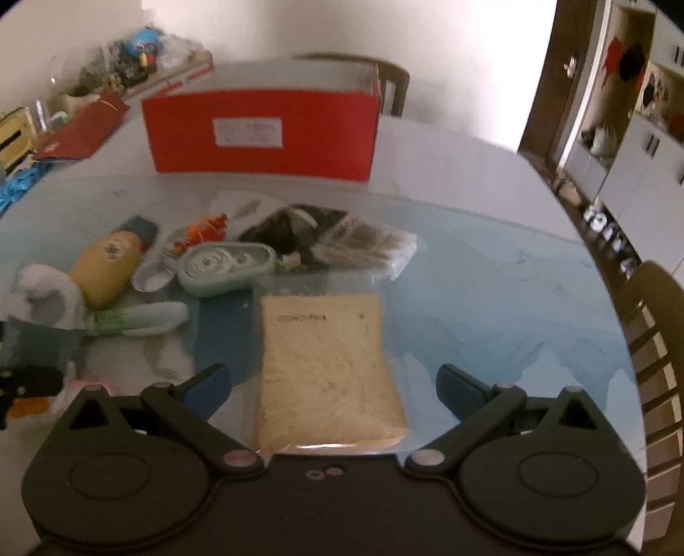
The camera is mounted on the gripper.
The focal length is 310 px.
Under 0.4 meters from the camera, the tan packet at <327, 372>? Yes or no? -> yes
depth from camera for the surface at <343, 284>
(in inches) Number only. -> 9.7
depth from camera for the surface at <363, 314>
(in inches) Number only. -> 7.7
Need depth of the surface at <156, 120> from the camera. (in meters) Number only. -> 0.296
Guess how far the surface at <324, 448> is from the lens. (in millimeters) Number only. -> 147
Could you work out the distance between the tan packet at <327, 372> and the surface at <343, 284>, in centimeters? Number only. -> 9.1
